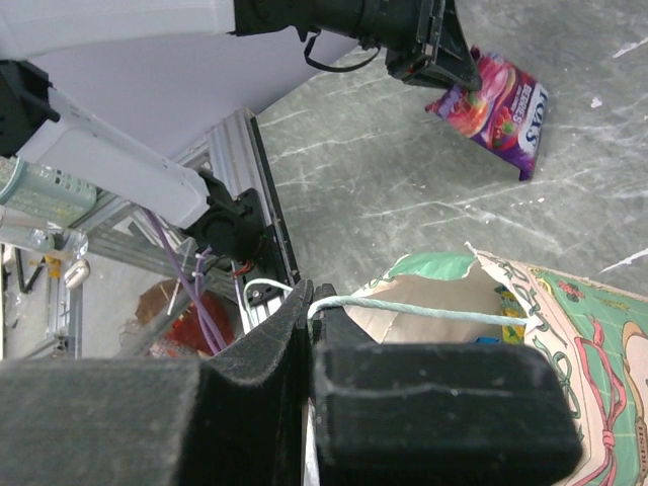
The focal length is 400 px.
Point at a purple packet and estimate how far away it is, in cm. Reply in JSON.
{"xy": [500, 115], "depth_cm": 45.1}
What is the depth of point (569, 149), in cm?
46.4
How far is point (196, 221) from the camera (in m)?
0.504
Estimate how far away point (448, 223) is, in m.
0.503
